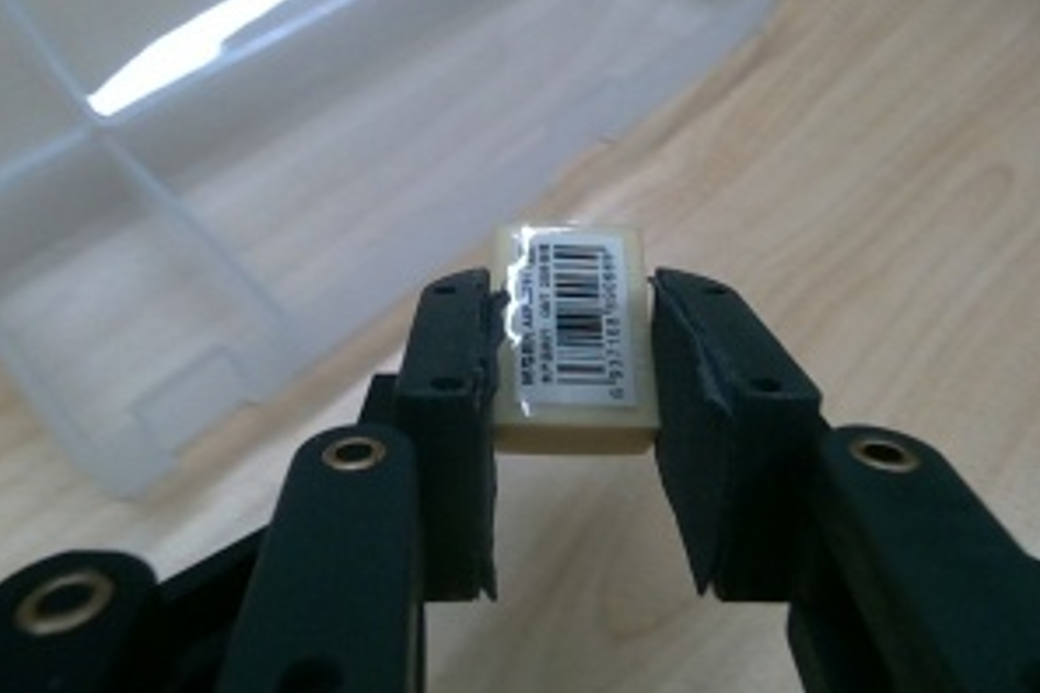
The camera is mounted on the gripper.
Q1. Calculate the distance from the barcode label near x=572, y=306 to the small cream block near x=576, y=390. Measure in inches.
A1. My estimate is 0.6 inches.

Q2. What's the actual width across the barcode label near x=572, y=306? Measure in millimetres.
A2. It measures about 16 millimetres.

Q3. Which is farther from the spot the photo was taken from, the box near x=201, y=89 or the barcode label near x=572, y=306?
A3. I'd go with the box.

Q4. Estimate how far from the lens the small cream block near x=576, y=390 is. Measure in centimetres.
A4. I'd say 9.7 centimetres.

